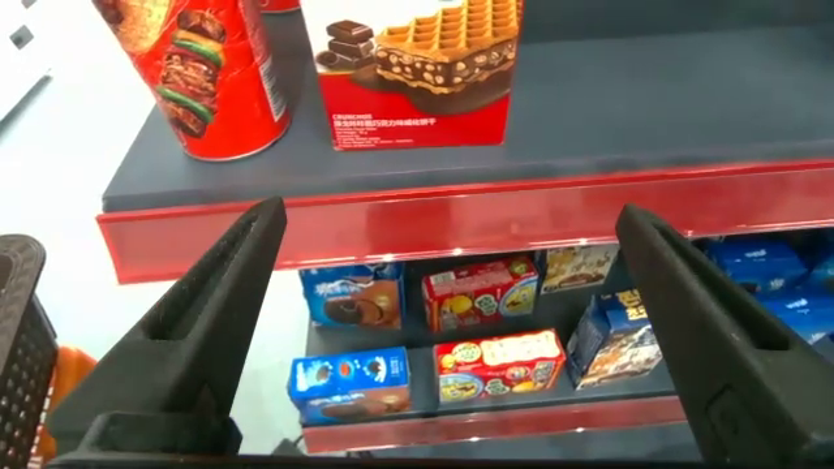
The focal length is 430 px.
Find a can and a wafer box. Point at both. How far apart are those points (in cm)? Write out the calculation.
Can: at (192, 41), depth ≈ 20.3 cm
Wafer box: at (415, 56), depth ≈ 20.5 cm
Gap across the image ≈ 10.7 cm
Depth gap = 20.5 - 20.3 = 0.2 cm
Straight-line distance = √(gap across the image² + depth gap²) = √(10.7² + 0.2²) = 10.7 cm
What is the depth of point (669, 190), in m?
0.231
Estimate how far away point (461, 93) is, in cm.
22.0
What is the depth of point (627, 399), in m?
0.541
